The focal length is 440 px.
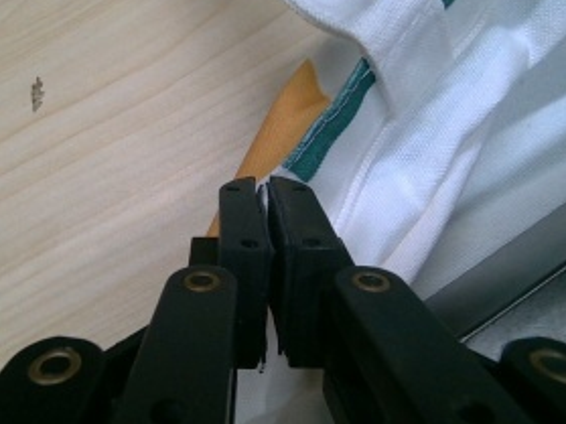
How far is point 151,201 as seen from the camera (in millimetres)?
168

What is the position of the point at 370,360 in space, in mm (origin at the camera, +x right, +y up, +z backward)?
(12, -21, -64)

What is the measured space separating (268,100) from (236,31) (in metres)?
0.04

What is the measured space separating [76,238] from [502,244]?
0.15 meters

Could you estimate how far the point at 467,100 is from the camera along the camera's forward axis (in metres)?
0.12

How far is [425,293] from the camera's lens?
155 millimetres

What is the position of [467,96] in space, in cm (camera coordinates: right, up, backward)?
(4.6, 2.9, -11.6)

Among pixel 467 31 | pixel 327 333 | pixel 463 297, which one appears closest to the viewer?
pixel 327 333

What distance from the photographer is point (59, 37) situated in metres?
0.19

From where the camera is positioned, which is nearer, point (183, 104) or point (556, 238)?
point (556, 238)

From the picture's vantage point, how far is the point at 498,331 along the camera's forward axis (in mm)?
140

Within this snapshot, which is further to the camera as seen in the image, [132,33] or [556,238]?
[132,33]

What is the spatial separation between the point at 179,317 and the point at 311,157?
65mm

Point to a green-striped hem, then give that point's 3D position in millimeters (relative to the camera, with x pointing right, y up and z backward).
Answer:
(331,140), at (12, 19, -119)

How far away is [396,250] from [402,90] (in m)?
0.04

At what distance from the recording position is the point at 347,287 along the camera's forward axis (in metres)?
0.08

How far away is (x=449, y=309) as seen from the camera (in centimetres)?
13.9

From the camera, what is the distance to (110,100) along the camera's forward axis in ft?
0.58
